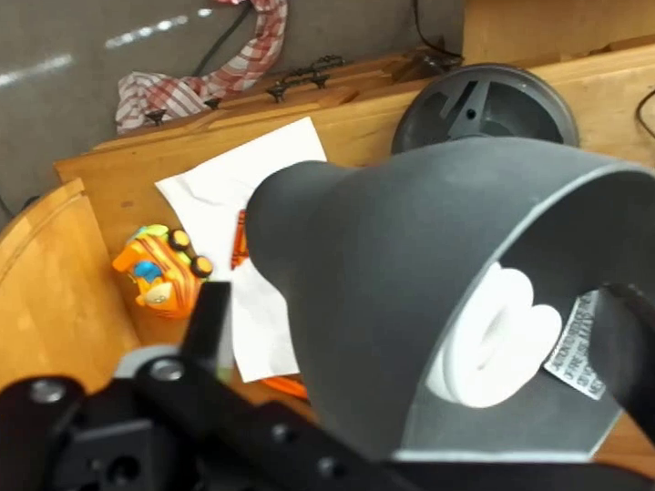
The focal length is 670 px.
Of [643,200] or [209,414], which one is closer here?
[209,414]

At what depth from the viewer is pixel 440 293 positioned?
15.8 centimetres

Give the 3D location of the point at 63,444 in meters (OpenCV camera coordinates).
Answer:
(-0.039, 0.029, 0.096)

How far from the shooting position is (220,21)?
1.535 meters

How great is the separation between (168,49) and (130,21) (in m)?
0.119

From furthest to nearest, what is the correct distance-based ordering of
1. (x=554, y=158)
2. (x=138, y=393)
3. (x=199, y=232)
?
(x=199, y=232) > (x=554, y=158) > (x=138, y=393)

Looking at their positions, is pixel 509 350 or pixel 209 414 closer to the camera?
pixel 209 414

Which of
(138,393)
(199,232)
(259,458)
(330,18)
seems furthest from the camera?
(330,18)

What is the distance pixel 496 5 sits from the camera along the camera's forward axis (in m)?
0.952

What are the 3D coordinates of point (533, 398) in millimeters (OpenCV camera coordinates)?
(78, 59, 263)

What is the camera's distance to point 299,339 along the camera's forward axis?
203mm

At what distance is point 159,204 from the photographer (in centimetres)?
82.3

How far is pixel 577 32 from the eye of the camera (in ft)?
3.066

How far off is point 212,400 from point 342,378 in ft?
0.247

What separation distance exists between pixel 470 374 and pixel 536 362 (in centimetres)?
3.1

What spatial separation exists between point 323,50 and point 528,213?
4.535 feet

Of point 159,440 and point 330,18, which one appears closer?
point 159,440

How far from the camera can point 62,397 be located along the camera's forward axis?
0.103 m

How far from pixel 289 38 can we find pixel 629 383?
1.441m

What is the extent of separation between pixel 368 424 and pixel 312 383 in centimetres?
3.1

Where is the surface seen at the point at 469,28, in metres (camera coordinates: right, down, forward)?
(0.204, -0.314, 0.978)

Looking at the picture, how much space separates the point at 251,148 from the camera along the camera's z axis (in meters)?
0.749

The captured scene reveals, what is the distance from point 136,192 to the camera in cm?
82.9
